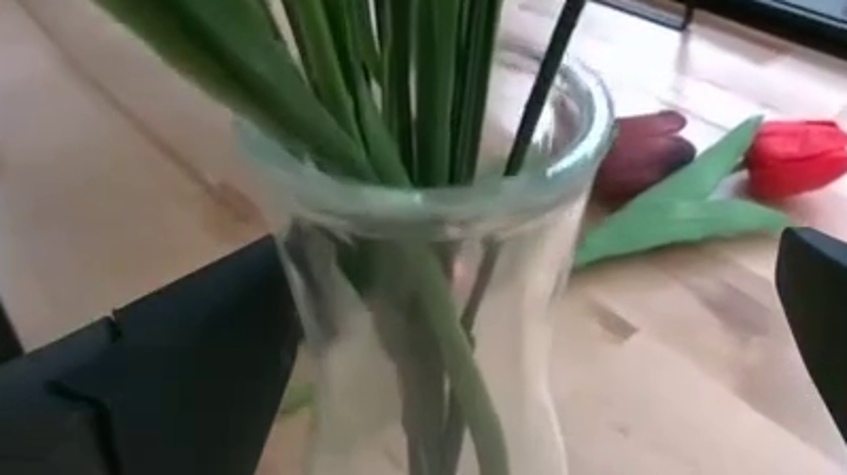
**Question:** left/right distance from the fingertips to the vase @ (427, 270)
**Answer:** Something like 0.019 m left.

